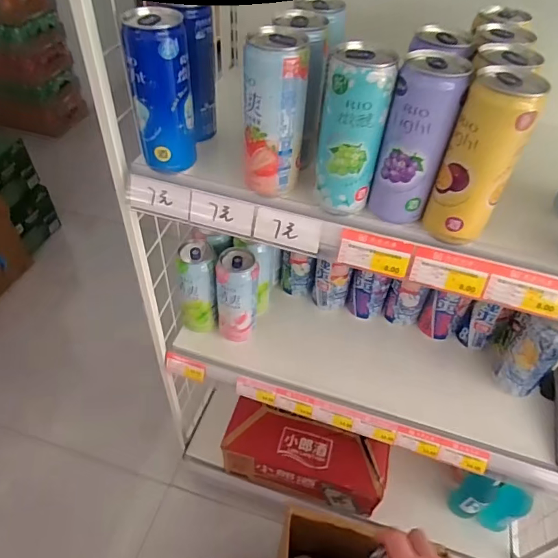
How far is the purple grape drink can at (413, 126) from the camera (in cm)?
39.4
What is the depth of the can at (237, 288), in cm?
71.0
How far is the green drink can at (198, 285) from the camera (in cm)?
71.9
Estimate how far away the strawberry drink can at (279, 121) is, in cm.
41.5
